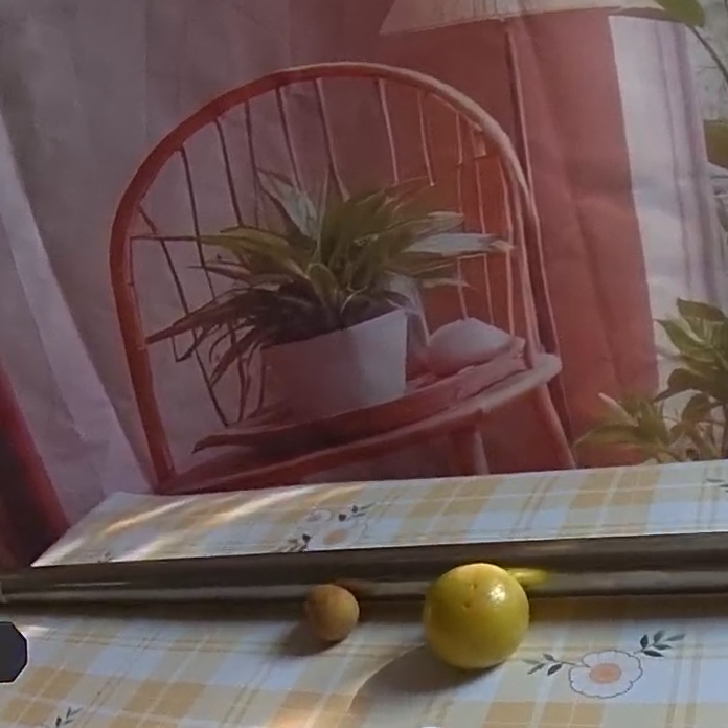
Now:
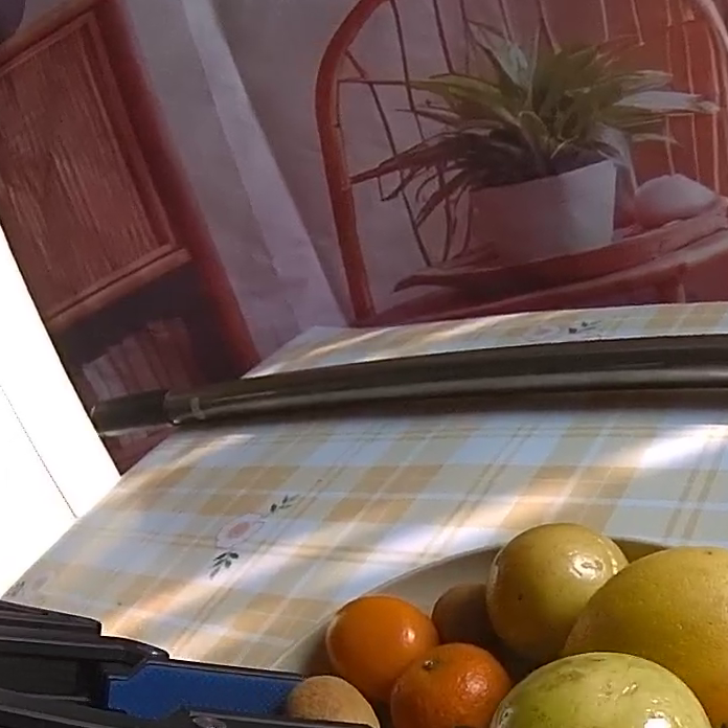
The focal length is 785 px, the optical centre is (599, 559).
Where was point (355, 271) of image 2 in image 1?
[154, 432]
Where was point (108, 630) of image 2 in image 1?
out of view
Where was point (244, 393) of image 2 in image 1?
[39, 583]
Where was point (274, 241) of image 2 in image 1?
[76, 403]
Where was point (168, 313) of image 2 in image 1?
out of view
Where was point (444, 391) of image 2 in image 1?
[211, 596]
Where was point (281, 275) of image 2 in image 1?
[84, 438]
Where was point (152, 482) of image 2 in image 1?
out of view
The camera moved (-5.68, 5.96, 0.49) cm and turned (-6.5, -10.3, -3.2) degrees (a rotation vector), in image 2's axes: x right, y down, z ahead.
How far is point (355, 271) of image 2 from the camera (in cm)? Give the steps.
In image 1: (154, 432)
Lens distortion: too large to triangulate
Depth ~ 69.3 cm
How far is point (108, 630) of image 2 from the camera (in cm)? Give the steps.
In image 1: out of view, so can't triangulate
Depth ~ 34.8 cm
